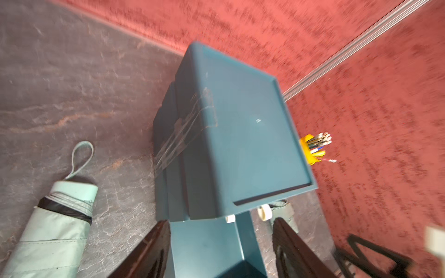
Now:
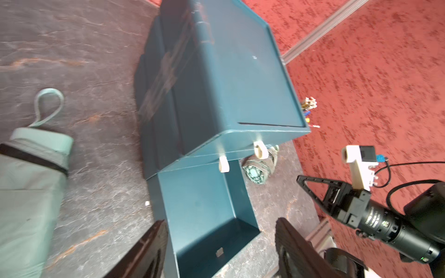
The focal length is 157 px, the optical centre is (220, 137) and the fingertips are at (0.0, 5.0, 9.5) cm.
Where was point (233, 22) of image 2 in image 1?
[239, 91]
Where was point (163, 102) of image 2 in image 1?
[175, 161]
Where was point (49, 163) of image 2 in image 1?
[77, 213]
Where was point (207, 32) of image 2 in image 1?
[212, 116]
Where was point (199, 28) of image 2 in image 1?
[204, 113]
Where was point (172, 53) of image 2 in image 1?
[183, 122]
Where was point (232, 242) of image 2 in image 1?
out of view
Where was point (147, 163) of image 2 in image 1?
[159, 206]
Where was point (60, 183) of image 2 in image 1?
[84, 231]
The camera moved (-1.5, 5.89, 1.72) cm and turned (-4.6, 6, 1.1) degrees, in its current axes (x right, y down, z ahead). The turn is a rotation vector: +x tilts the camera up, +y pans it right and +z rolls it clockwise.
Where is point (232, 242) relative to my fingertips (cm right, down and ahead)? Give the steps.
Match in image 1: out of view, so can't triangulate
Depth ~ 31.0 cm
Right of the camera ~ 2.3 cm
Down from the camera ~ 19.4 cm
Offset = (right, down, depth) - fingertips = (2.3, 19.4, 31.0) - (0.0, 5.0, 9.5) = (2.3, 14.4, 21.5) cm
Between the fingers? no
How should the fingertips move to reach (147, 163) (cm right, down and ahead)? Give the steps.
Match in image 1: (159, 206)
Lens distortion: small, but non-square pixels can throw off triangulation
Depth ~ 26.3 cm
Right of the camera ~ -12.4 cm
Down from the camera ~ 4.0 cm
Offset = (right, down, depth) - fingertips = (-12.4, 4.0, 26.3) - (0.0, 5.0, 9.5) = (-12.4, -1.0, 16.8) cm
Between the fingers? no
